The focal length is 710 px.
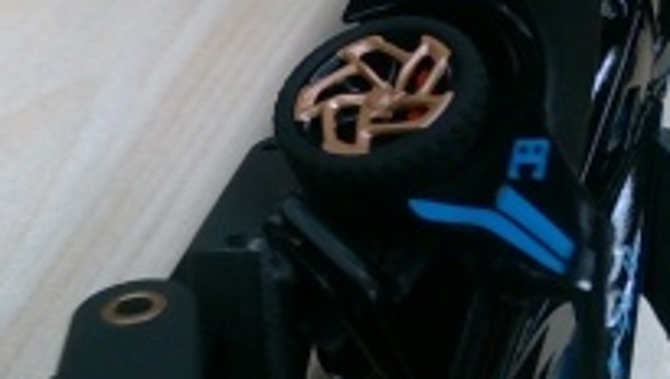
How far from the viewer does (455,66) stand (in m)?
0.080

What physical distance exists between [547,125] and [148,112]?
88 millimetres

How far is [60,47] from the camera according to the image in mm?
148

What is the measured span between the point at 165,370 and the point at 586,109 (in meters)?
0.052

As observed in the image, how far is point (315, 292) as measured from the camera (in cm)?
7.7

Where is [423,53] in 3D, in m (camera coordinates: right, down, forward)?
(0.010, -0.016, 0.082)

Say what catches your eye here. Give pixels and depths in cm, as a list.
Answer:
- black-and-blue toy car (514, 70): 8.1 cm

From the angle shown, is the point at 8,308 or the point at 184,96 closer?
the point at 8,308

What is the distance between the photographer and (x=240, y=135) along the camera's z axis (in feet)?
0.462

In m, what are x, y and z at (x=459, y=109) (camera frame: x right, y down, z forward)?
(0.014, -0.009, 0.076)

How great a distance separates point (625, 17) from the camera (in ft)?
0.287

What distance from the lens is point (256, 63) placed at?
0.150m

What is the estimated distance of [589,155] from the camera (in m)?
0.081

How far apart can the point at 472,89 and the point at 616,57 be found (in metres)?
0.023

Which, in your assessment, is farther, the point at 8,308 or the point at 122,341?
the point at 8,308

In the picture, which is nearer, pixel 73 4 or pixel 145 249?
pixel 145 249

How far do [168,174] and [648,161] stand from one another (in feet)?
0.280

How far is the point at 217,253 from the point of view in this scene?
0.072 meters
